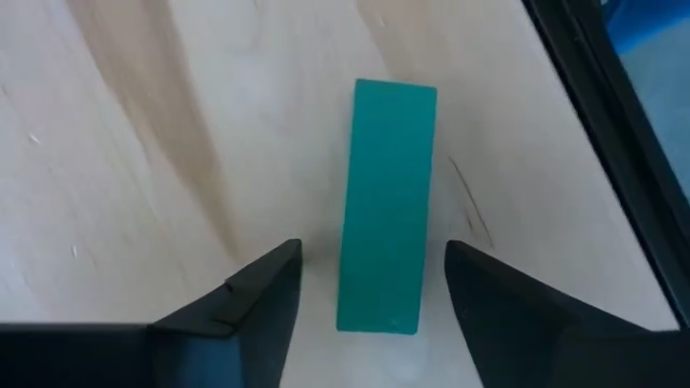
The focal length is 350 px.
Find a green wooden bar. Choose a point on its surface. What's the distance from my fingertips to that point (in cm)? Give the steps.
Where the fingertips would meet: at (379, 258), depth ≈ 11.0 cm
Green wooden bar: at (389, 205), depth ≈ 10.1 cm
Forward = object depth - fingertip depth = 10.1 - 11.0 = -0.9 cm
Right of the fingertips ≈ 0.2 cm
Down from the fingertips ≈ -1.7 cm
Distance = sqrt(forward^2 + right^2 + down^2) = sqrt((-0.9)^2 + 0.2^2 + (-1.7)^2) = 1.9 cm
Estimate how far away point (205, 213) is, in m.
0.112
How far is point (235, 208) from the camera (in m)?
0.112
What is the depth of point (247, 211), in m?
0.112
